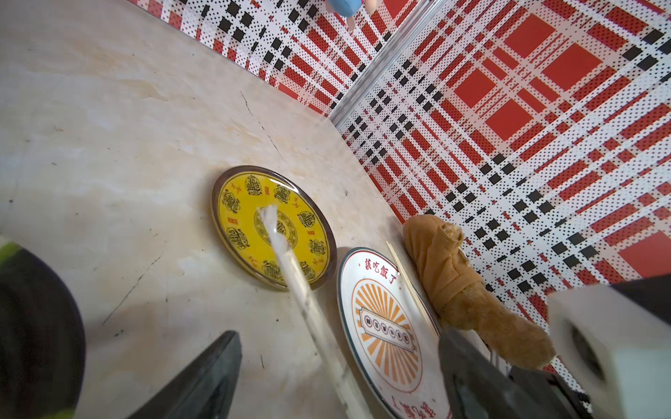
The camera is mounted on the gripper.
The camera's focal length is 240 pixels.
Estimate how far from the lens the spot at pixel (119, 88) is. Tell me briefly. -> In this image, the depth of the spot at pixel (119, 88) is roughly 0.235 m.
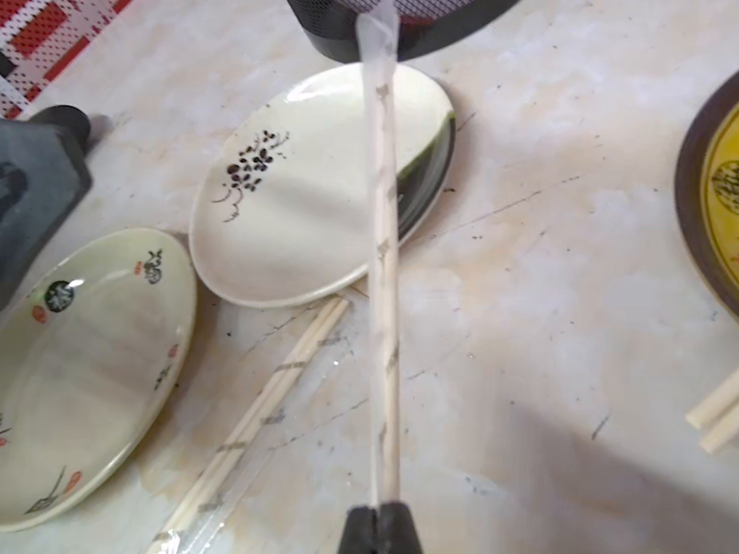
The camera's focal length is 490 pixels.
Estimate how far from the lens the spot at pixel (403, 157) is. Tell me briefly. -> In this image, the depth of the spot at pixel (403, 157) is roughly 0.255 m.
